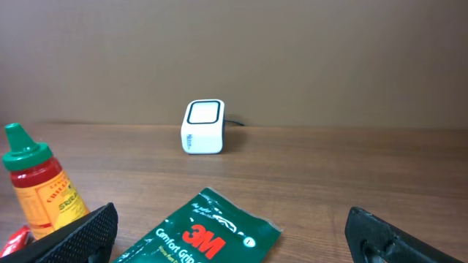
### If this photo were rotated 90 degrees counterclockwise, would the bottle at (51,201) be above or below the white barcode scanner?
Below

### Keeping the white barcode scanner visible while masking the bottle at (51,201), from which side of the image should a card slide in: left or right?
Left

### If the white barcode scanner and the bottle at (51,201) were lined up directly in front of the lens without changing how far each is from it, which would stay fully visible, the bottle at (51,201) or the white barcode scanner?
The bottle

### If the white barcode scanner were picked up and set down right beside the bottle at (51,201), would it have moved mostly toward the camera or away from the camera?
Toward the camera

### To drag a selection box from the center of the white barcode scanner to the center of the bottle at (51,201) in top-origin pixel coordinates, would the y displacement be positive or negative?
Positive

